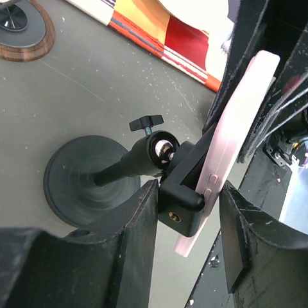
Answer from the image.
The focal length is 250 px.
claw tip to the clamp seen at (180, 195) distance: 26mm
